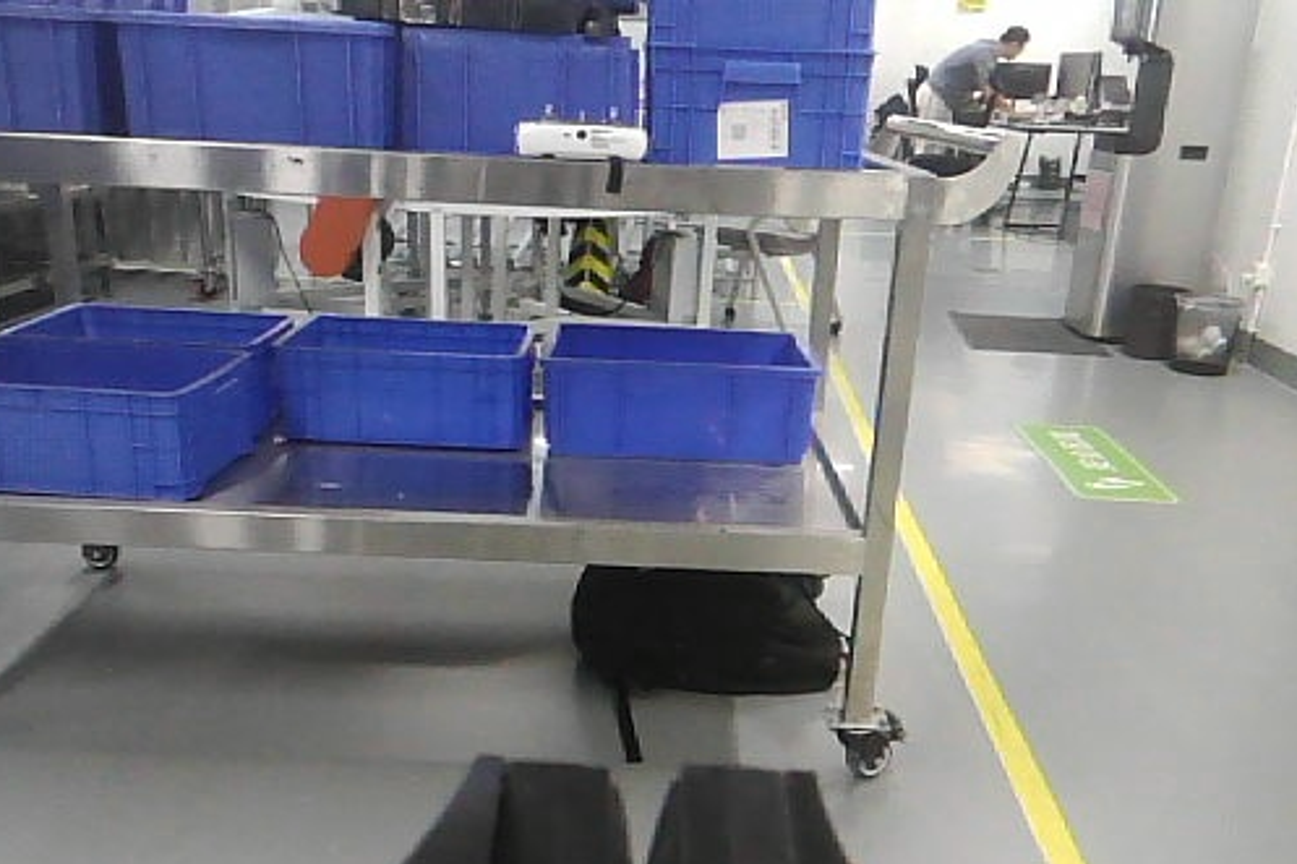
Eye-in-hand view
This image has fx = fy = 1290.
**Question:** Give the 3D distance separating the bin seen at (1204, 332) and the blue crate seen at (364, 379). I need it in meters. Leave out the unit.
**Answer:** 3.54

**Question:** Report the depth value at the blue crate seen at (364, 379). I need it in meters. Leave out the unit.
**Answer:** 2.12

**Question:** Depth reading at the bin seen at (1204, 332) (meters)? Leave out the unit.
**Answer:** 4.56

